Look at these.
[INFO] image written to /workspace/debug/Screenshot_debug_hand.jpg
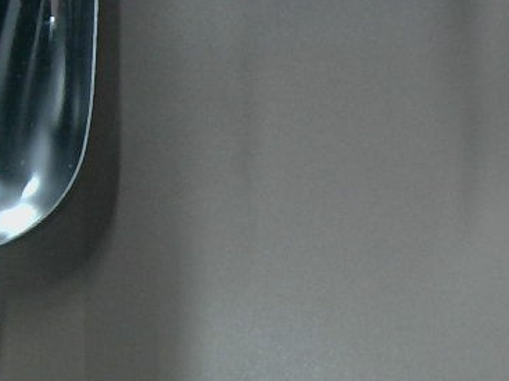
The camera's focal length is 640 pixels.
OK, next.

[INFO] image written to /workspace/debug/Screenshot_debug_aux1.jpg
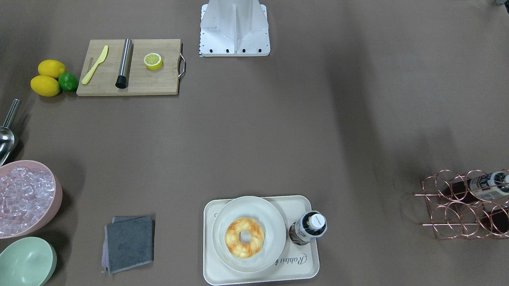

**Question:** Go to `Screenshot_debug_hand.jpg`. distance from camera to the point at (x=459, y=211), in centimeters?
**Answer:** Approximately 25.4 centimeters.

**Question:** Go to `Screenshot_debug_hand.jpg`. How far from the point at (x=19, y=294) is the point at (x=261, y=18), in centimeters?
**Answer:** 14.9 centimeters or so.

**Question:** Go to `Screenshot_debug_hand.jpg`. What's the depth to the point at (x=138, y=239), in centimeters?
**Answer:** It's about 26.6 centimeters away.

